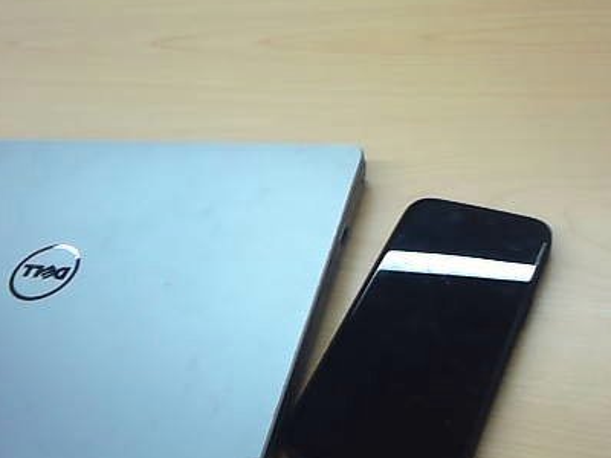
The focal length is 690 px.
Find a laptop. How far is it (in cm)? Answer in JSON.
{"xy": [103, 345], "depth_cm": 34.6}
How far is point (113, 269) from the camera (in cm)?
38.3
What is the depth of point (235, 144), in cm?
44.3
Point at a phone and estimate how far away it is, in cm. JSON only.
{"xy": [387, 419], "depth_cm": 29.9}
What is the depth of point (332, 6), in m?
0.59
